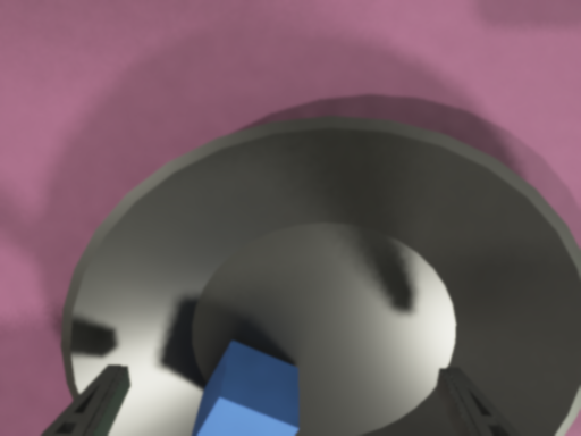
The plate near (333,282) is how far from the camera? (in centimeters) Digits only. 14.6
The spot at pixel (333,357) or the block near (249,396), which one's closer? block near (249,396)
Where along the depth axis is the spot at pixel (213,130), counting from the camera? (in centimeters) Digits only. 13.2
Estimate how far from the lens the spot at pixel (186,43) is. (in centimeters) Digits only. 12.3
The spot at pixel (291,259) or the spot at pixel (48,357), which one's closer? spot at pixel (291,259)
